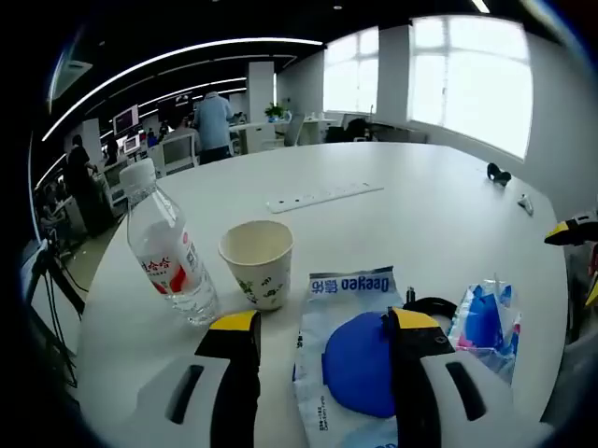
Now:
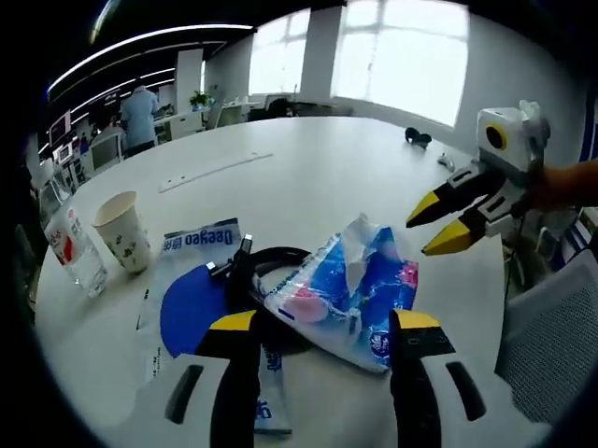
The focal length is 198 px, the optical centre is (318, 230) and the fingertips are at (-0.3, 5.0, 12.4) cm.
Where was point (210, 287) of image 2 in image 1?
[379, 339]
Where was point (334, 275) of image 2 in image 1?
[480, 326]
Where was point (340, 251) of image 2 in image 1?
[477, 305]
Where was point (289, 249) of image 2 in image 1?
[435, 300]
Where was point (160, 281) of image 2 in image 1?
[314, 327]
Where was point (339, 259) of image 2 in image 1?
[480, 312]
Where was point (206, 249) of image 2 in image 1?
[363, 295]
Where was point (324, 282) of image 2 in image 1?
[472, 332]
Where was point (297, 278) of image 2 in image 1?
[455, 330]
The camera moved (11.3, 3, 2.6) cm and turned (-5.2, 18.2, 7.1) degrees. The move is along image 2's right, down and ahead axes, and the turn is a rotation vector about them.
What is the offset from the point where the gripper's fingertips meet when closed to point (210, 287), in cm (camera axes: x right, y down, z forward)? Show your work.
Match in image 1: (379, 339)
Lens distortion: too large to triangulate
Estimated depth ≈ 15.3 cm
Right of the camera ≈ -9.7 cm
Down from the camera ≈ 5.2 cm
Offset = (right, down, depth) − fingertips = (-9.7, 5.2, 15.3) − (-0.3, 5.0, 12.4) = (-9.4, 0.2, 2.9) cm
Would closing now pinch that exact spot? no
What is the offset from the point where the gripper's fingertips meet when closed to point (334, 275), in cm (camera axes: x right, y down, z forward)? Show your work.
Match in image 1: (480, 326)
Lens distortion: too large to triangulate
Estimated depth ≈ 17.1 cm
Right of the camera = (x − centre x) × depth ÷ focal length = (334 − 318) × 17.1 ÷ 198 = 1.4 cm
Down from the camera = (y − centre y) × depth ÷ focal length = (275 − 230) × 17.1 ÷ 198 = 3.9 cm
Offset = (right, down, depth) − fingertips = (1.4, 3.9, 17.1) − (-0.3, 5.0, 12.4) = (1.7, -1.1, 4.7) cm
Would closing now pinch that exact spot? no
